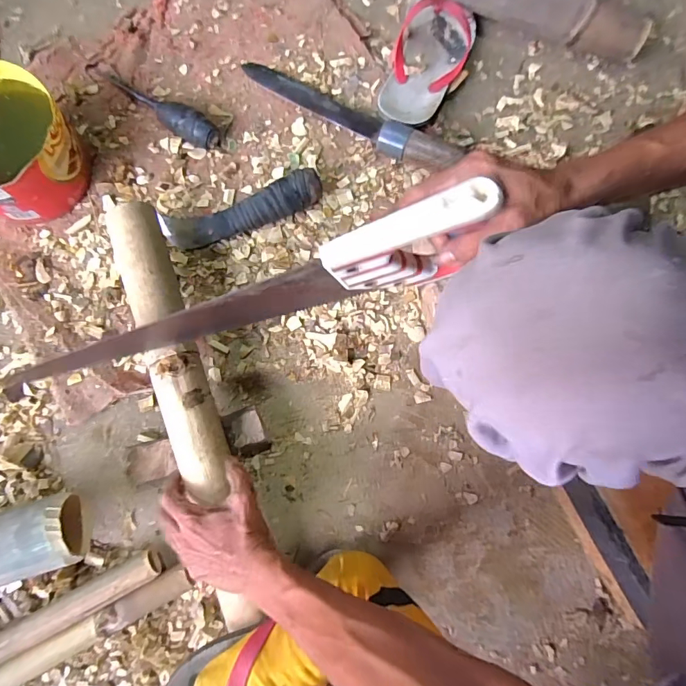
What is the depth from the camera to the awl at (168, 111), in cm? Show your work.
Edges: (105, 74), (217, 148)
Physical span parallel to the image plane ≈ 17.7 cm
Apparent span = √((217 − 105)² + (148 − 74)²) = 134 px
Focal length ≈ 440 px
Distance = focal length × physical span ÷ apparent span = 440 × 17.7 ÷ 134 = 58.1 cm
